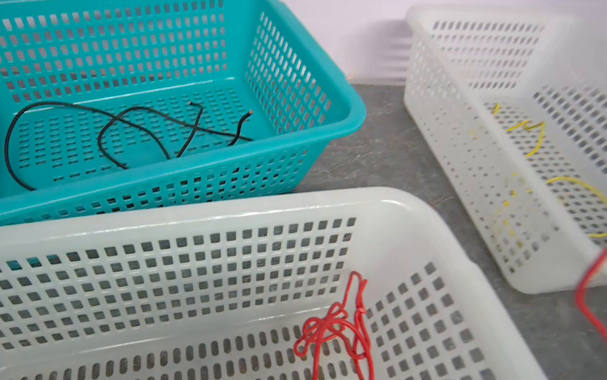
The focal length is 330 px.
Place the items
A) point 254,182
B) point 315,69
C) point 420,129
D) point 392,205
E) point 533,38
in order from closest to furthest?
1. point 392,205
2. point 254,182
3. point 315,69
4. point 420,129
5. point 533,38

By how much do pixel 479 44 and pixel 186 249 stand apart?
18.13 inches

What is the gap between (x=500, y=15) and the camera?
469 mm

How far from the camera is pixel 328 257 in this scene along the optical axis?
0.823ft

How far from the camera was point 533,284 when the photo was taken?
314mm

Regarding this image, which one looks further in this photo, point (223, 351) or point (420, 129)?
point (420, 129)

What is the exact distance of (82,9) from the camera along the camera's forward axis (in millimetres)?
333

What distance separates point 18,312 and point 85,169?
6.61 inches

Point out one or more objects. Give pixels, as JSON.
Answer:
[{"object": "knotted red cable", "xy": [341, 334]}]

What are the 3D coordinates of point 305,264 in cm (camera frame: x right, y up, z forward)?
(0.0, -5.2, 24.7)

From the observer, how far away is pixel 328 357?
0.257 metres

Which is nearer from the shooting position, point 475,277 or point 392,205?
point 475,277

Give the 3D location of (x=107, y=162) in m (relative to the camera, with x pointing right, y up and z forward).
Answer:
(-0.208, 0.028, 0.332)

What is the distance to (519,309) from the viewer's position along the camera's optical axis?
1.077 ft

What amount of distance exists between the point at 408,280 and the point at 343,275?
0.051 m

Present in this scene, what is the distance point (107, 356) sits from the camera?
0.726 ft

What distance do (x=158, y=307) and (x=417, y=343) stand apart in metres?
0.181

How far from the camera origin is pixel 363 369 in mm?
257
